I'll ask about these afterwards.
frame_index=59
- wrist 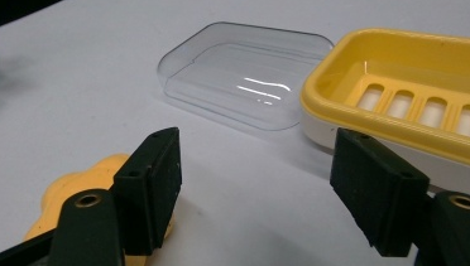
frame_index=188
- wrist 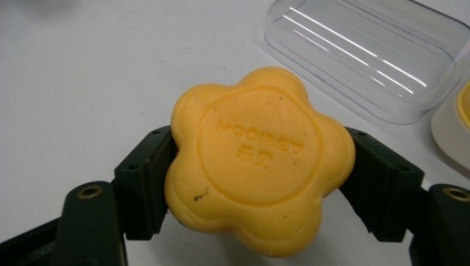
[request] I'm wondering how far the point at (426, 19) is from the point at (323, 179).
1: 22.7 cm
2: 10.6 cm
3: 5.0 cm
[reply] 1
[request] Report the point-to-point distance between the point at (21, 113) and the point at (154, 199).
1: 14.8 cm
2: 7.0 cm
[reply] 1
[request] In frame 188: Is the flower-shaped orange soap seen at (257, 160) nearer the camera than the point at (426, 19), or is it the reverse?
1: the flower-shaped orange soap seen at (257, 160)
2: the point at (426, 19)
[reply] 1
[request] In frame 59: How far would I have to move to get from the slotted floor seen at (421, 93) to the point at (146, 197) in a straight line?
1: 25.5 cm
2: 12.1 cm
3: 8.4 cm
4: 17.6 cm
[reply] 4
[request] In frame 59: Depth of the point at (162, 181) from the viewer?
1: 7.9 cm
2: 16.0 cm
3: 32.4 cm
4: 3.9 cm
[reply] 1
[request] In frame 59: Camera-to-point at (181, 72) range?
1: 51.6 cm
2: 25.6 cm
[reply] 2
